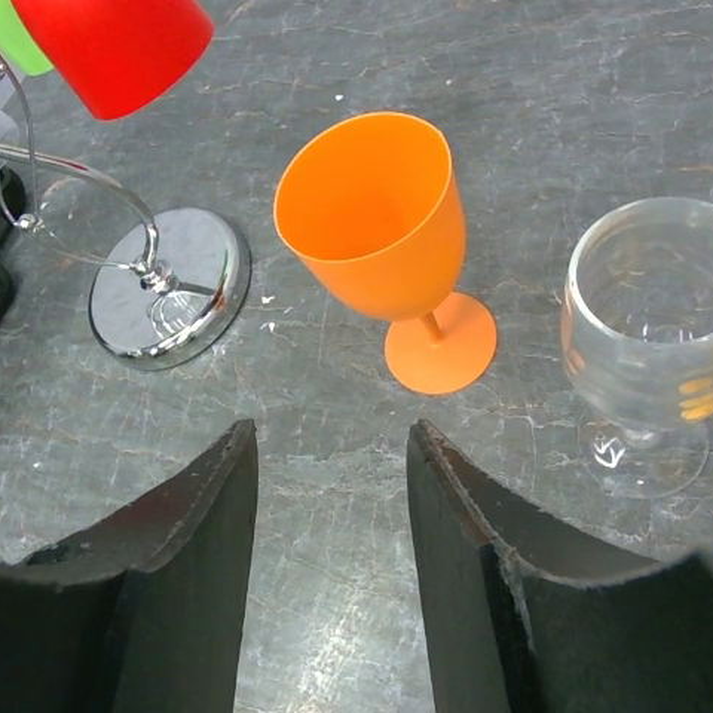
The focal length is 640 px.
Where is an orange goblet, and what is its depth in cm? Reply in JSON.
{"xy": [370, 211], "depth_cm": 34.1}
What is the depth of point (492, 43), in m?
0.522
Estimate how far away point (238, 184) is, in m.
0.561
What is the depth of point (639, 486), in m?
0.346
